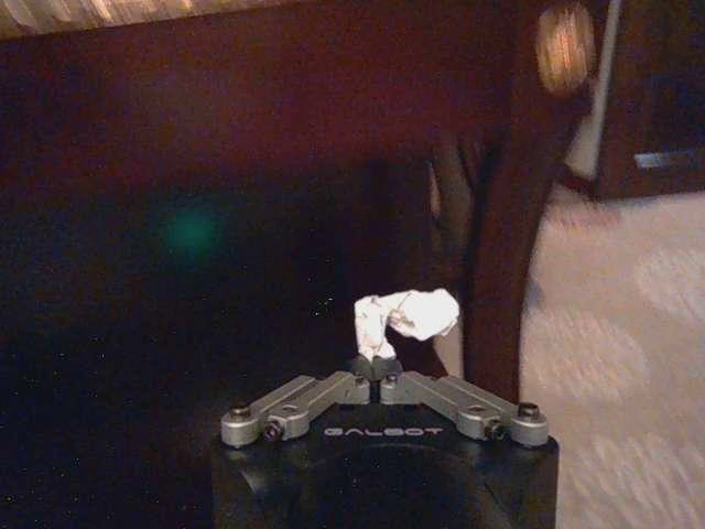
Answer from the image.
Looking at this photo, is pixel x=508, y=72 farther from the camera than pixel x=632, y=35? No.
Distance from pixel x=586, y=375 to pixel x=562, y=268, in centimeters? 47.9 cm.
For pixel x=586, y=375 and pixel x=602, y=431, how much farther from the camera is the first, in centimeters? 12.9 cm.
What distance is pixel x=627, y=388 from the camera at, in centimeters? 89.7 cm.
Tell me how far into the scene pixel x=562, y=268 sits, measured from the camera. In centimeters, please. 133.2 cm.
